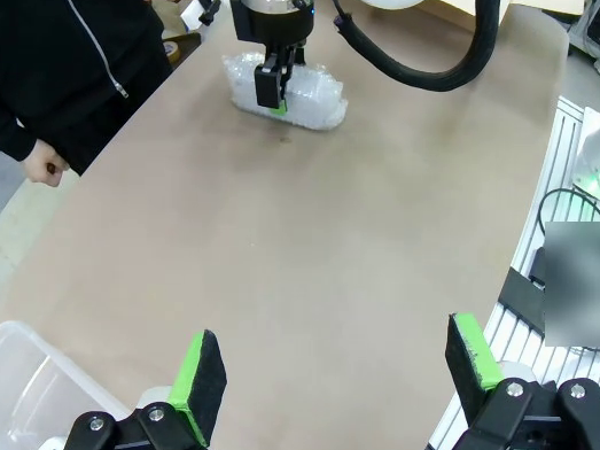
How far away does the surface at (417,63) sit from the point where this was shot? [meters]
0.639 m.
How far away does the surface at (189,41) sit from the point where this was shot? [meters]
1.920 m.
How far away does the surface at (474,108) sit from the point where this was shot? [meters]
0.602 m.
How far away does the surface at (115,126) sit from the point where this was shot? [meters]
0.751 m.
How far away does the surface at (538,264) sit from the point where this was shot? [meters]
0.639 m.
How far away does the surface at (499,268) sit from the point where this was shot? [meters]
0.504 m.
